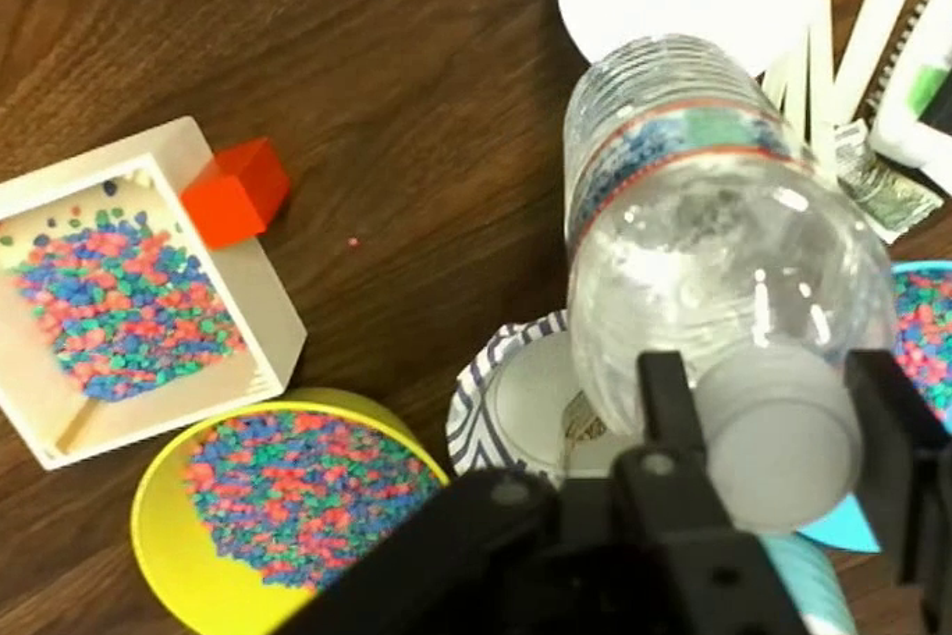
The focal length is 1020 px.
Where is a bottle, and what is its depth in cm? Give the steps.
Position in the image: (730, 258)
Edge pixels: (570, 290), (891, 276)
Span in pixels = sqrt((891 - 570)^2 + (290 - 276)^2) = 321 px
True span: about 6.1 cm
Depth = focal length * true span / span in pixels = 1020 * 6.1 / 321 = 19.4 cm
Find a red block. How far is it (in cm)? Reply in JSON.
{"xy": [235, 195], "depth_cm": 46.4}
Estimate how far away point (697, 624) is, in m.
0.090
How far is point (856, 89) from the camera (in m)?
0.512
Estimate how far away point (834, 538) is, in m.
0.579
